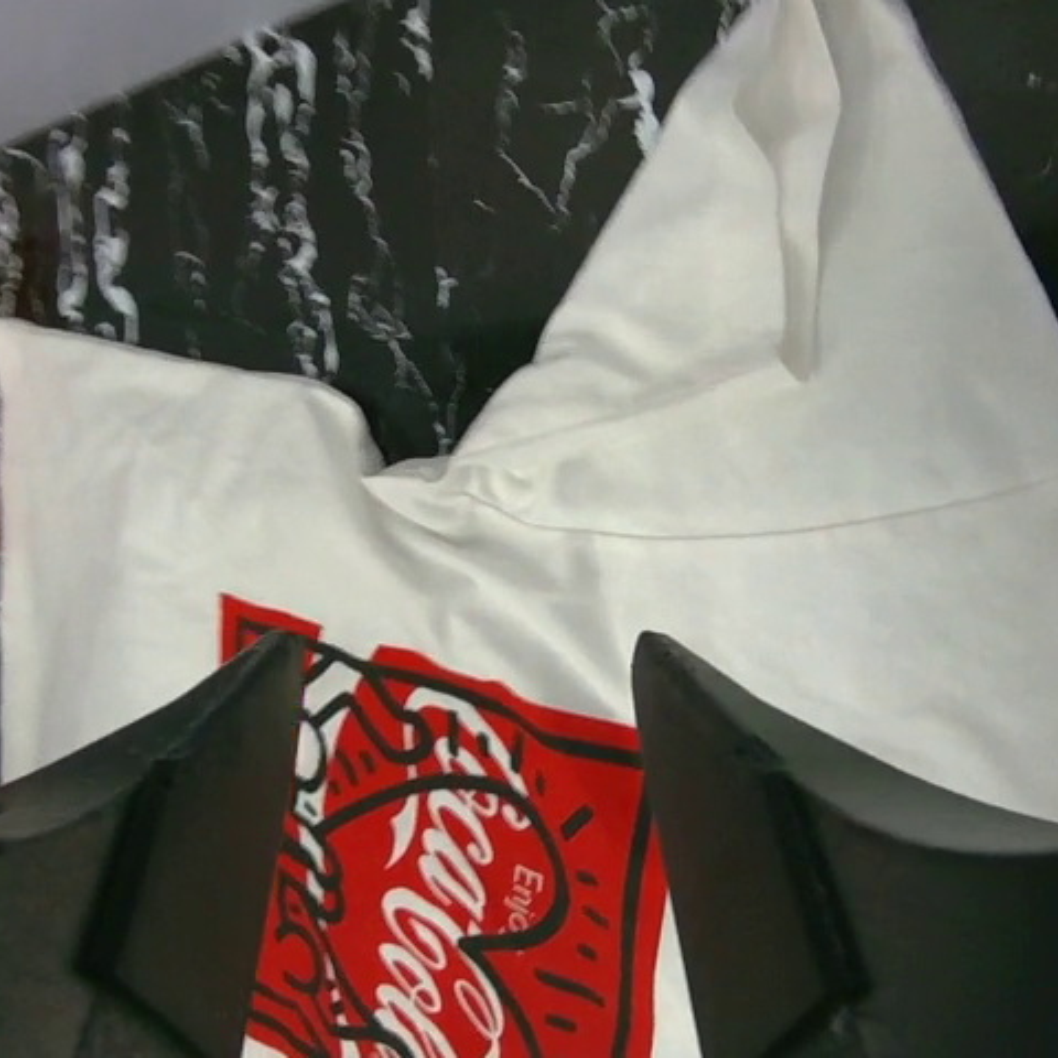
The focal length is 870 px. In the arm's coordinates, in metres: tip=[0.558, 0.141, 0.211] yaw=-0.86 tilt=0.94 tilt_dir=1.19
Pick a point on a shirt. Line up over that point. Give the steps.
Shirt: pixel (821, 419)
Spot straight below the gripper: (755, 561)
Gap right in the picture ≈ 0.022 m
Gap up in the picture ≈ 0.050 m
Picture right, in the arm's axes = (cos(yaw), sin(yaw)) = (cos(-0.86), sin(-0.86)) = (0.652, -0.758)
Picture up, in the arm's axes = (-sin(yaw), cos(yaw)) = (0.758, 0.652)
Move = gap right × picture right + gap up × picture up = 0.022 × (0.652, -0.758) + 0.050 × (0.758, 0.652) = (0.052, 0.016) m
Target = tip + move = (0.558, 0.141) + (0.052, 0.016) = (0.610, 0.157) m
Length of the move = √(0.052² + 0.016²) = 0.054 m
Already lined up (within 0.02 m)? 0.054 ≥ 0.02, so no
